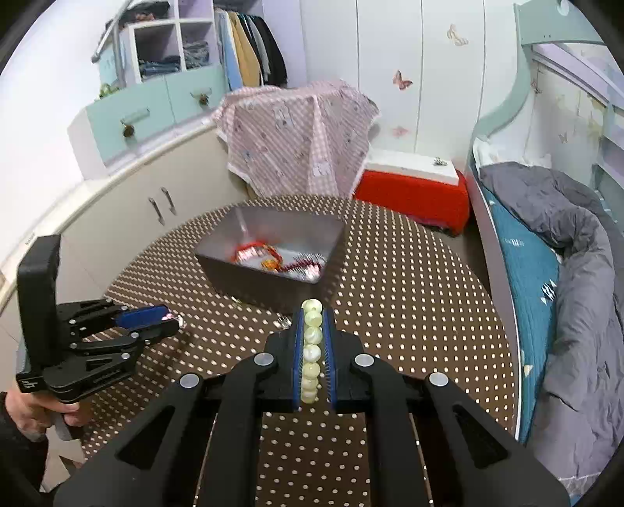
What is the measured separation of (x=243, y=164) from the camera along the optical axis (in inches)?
42.07

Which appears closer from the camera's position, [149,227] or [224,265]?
[224,265]

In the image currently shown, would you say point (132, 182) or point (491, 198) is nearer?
point (132, 182)

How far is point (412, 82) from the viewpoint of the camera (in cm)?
109.0

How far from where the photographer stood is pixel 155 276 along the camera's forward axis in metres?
0.31

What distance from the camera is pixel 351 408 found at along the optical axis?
61 mm

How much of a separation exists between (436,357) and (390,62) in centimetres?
155.6

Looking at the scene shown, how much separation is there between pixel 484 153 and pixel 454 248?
24.23 inches

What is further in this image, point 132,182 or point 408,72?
point 408,72

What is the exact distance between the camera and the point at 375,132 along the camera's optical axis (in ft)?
4.63

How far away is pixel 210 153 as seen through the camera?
36.45 inches

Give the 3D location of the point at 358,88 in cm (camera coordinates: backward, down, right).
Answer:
(-124.6, -104.9, 29.8)

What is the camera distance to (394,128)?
4.414 feet

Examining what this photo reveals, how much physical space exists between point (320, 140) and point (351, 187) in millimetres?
503

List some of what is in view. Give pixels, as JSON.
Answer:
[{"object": "pale bead bracelet", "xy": [312, 343]}]

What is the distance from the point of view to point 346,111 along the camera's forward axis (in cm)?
103.4

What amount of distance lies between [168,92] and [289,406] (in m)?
1.11

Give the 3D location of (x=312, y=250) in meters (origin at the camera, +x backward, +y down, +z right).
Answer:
(-0.304, -0.005, 0.002)
